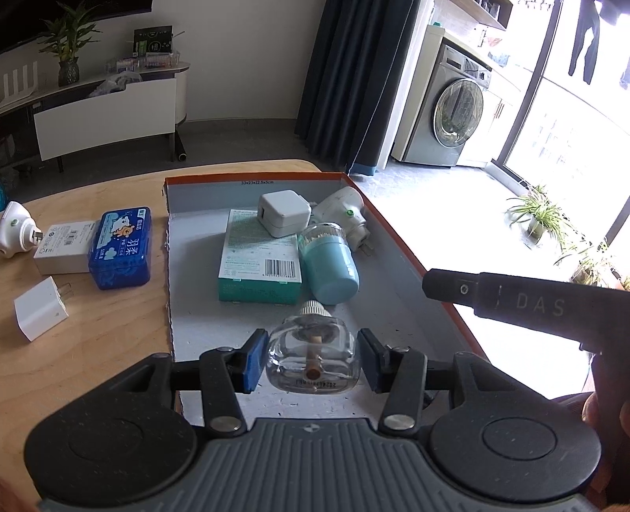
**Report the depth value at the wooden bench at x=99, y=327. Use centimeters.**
20.1 cm.

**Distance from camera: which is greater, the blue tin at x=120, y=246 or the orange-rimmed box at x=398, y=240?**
The orange-rimmed box.

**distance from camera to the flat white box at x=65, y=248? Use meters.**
0.217 m.

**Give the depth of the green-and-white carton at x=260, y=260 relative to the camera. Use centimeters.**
25.1 cm.

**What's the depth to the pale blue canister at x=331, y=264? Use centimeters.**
25.3 cm.

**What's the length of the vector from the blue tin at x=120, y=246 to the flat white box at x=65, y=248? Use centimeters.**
7.3 cm.

